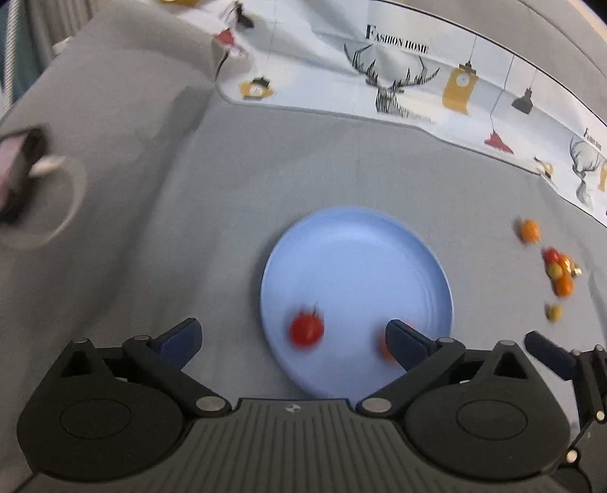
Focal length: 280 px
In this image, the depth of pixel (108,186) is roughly 18.0 cm.
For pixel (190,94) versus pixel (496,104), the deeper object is pixel (496,104).
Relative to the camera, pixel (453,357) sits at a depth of 7.8 cm.
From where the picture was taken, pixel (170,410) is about 5.4 cm away.
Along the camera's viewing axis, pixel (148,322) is 23.3 cm out.
